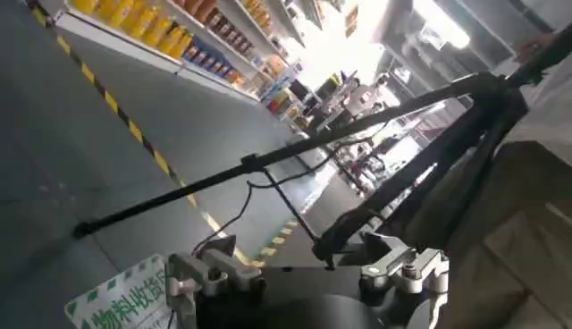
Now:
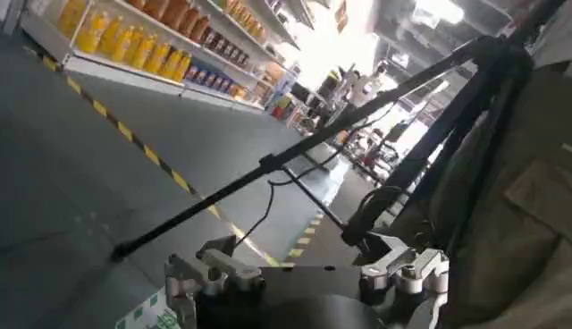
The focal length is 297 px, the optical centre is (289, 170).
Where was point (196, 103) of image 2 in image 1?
[191, 84]
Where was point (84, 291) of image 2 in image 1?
[37, 266]
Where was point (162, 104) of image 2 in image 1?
[155, 79]
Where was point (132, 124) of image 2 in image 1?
[119, 96]
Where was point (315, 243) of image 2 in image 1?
[289, 244]
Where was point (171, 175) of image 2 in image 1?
[152, 155]
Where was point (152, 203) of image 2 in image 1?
[127, 181]
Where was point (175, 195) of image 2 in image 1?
[153, 177]
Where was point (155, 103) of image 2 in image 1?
[148, 77]
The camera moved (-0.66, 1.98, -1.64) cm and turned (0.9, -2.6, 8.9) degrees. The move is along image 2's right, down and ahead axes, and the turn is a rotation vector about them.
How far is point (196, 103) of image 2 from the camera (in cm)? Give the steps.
Match in image 1: (191, 84)
Lens distortion: small
With the camera's turn undone = (191, 84) rotated by (-0.9, 2.6, -8.9) degrees = (195, 105)
Disparity in y = 105 - 103 = 2 px, too small to triangulate
Estimated depth ≈ 276.6 cm
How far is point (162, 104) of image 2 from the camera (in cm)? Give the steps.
Match in image 1: (155, 79)
Lens distortion: small
With the camera's turn undone = (155, 79) rotated by (-0.9, 2.6, -8.9) degrees = (160, 106)
Disparity in x = 160 - 162 = -2 px, too small to triangulate
Estimated depth ≈ 210.0 cm
